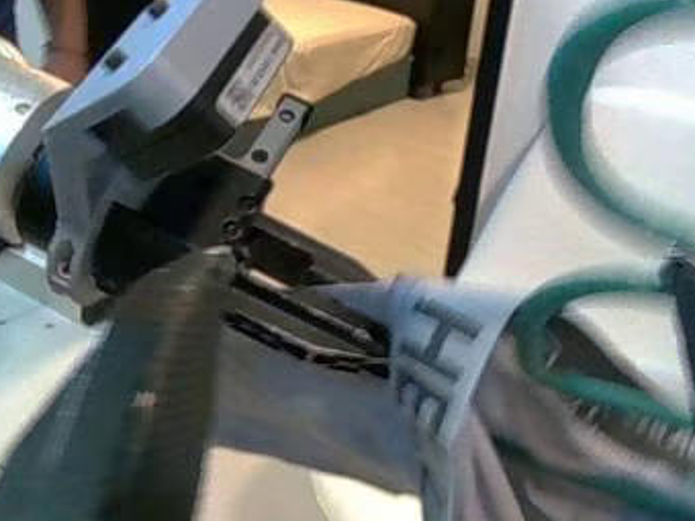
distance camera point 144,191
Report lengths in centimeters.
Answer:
It's 25.0 centimeters away.
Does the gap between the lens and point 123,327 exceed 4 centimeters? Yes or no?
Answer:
yes
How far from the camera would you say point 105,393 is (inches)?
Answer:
Depth: 3.2 inches.
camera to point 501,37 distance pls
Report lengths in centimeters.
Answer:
100.6 centimeters or so.
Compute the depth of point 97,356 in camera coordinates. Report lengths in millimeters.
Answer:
Estimated at 87 millimeters.
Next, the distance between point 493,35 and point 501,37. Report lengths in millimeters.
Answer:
Estimated: 12 millimeters.
